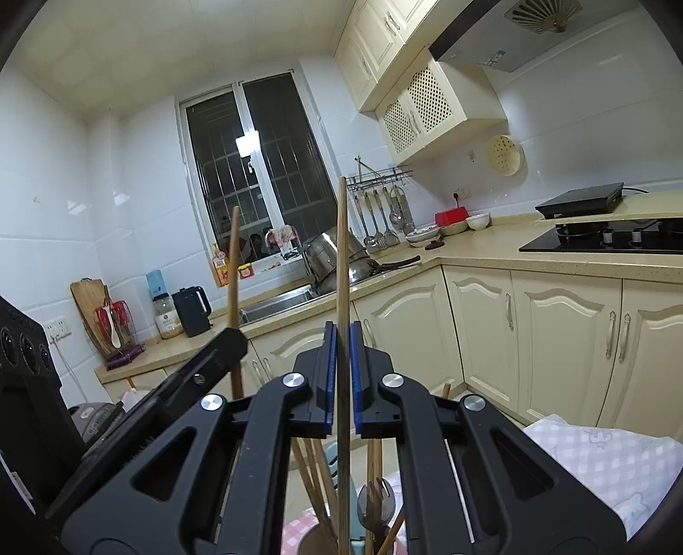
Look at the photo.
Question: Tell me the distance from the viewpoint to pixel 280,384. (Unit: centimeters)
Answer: Maybe 7.4 cm.

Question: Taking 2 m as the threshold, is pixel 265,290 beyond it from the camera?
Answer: no

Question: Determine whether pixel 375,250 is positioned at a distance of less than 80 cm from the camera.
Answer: no

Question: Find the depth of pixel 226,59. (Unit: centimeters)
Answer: Pixel 226,59 sits about 125.8 cm away.

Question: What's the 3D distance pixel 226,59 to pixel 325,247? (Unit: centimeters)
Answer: Somewhere around 148.4 cm.

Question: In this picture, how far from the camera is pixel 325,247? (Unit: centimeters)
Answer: I'd estimate 128.2 cm.

